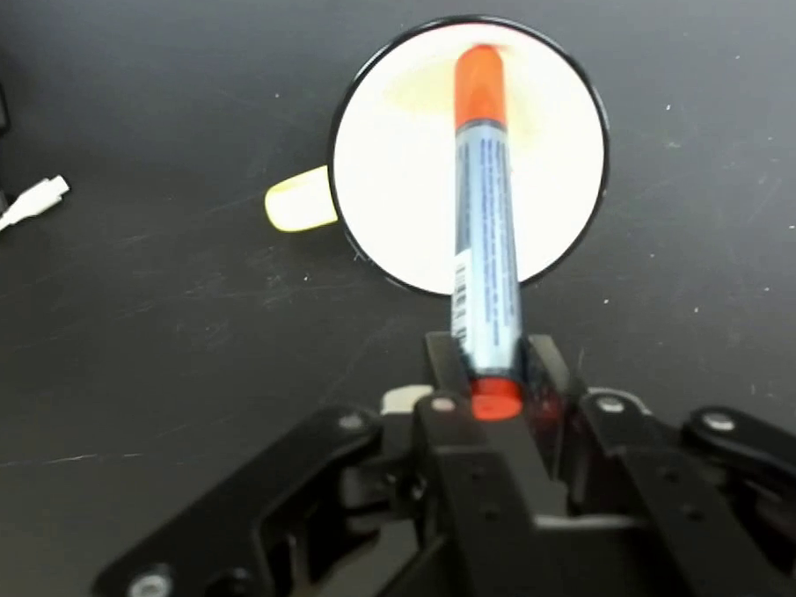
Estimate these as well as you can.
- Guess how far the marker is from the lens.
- roughly 0.182 metres
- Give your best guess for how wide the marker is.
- roughly 0.017 metres
